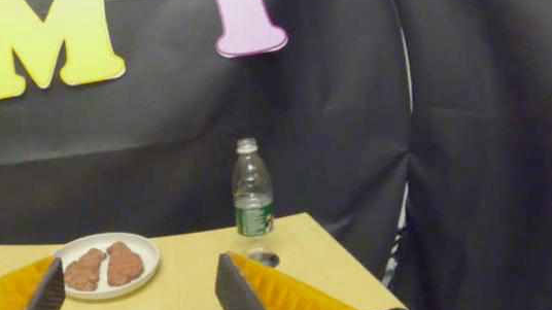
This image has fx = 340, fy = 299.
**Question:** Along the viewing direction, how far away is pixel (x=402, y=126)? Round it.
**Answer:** 34 inches.

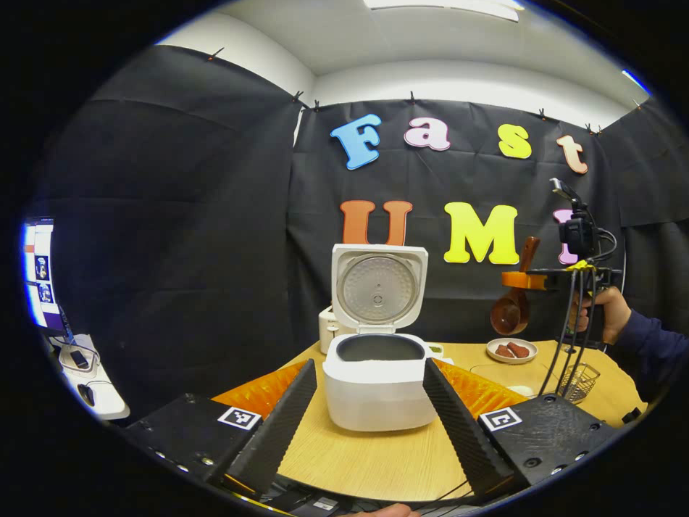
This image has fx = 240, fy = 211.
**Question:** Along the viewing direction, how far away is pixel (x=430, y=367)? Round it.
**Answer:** 5 inches.

